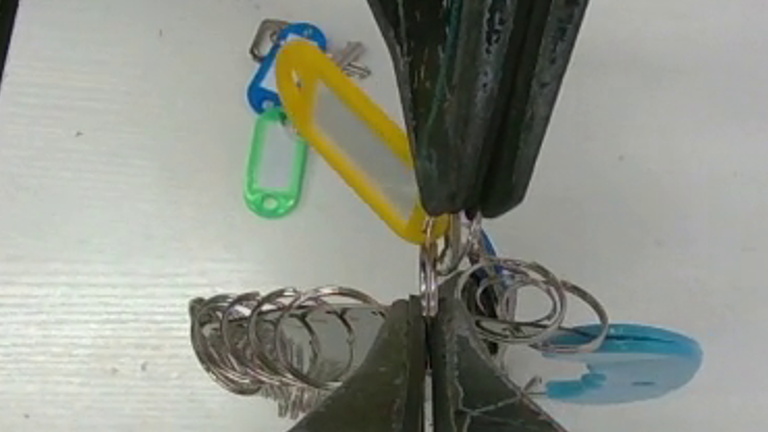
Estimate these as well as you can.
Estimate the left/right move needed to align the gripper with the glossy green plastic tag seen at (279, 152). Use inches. Left: 2.6 in.
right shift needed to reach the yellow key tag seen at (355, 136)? No.
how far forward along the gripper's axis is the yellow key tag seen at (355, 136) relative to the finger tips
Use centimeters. 16.8 cm.
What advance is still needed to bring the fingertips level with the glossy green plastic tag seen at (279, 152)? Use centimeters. 15.3 cm.
